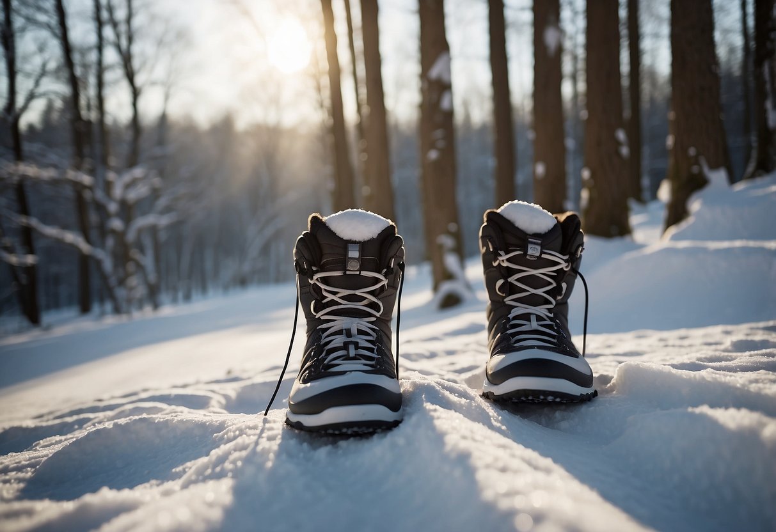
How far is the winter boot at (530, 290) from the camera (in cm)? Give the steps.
Edges: (535, 204), (539, 402)
Physical size ≈ 23.5 cm
Size in the image = √((539 − 535)² + (402 − 204)²) = 198 px
Focal length ≈ 520 px
Distance from the camera = focal length × physical size / size in the image = 520 × 23.5 / 198 = 61.7 cm
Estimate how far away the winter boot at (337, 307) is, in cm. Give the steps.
Edges: (349, 208), (346, 434)
Physical size ≈ 25.0 cm
Size in the image = √((349 − 346)² + (434 − 208)²) = 226 px
Distance from the camera = focal length × physical size / size in the image = 520 × 25.0 / 226 = 57.5 cm
